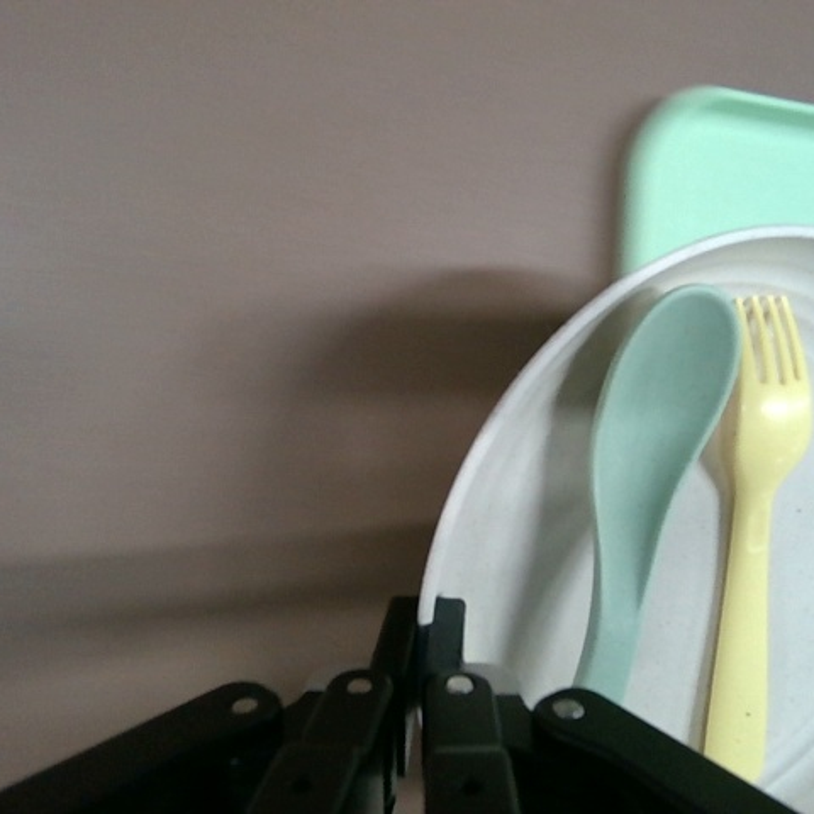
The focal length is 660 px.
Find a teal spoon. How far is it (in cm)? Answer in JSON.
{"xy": [670, 380], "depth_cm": 15.9}
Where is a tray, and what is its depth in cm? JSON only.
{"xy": [723, 160], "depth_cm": 24.8}
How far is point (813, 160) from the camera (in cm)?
26.2
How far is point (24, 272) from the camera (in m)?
0.183
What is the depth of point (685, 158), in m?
0.242
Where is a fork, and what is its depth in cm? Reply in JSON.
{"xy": [772, 407], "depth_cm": 18.1}
